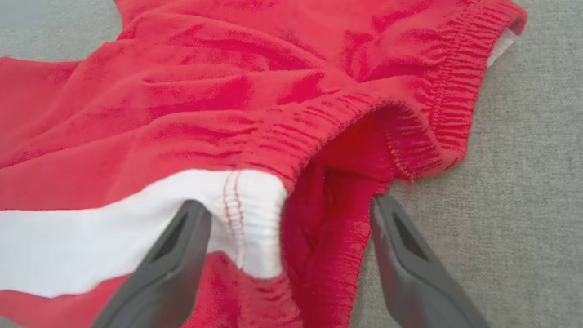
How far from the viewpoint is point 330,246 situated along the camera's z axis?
14.5 cm

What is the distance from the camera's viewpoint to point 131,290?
75 millimetres

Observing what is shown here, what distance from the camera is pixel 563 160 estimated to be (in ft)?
0.454

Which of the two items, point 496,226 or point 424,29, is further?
point 424,29

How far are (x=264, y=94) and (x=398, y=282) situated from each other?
10.5cm

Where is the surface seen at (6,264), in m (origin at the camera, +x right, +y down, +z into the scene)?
(-0.127, 0.045, 0.179)

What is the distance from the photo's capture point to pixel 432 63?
155 millimetres

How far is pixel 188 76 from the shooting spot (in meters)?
0.200

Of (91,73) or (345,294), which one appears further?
(91,73)

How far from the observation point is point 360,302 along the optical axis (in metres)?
0.135

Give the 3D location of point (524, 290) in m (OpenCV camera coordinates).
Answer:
(0.072, 0.039, 0.121)

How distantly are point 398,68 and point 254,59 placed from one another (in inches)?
2.80

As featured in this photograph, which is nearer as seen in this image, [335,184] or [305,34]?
[335,184]

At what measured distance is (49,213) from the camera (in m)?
0.175

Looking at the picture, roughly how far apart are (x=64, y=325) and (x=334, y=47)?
16.2 centimetres

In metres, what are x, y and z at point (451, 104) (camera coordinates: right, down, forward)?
(0.060, -0.023, 0.151)

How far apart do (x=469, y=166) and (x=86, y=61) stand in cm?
21.4

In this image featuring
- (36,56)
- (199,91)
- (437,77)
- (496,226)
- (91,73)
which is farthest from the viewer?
(36,56)

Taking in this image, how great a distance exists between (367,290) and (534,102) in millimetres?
98

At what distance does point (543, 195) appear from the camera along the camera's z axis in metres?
0.134

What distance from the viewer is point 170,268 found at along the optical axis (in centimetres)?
8.0

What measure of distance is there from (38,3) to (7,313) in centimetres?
31.6

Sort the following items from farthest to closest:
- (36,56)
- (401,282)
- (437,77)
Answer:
1. (36,56)
2. (437,77)
3. (401,282)
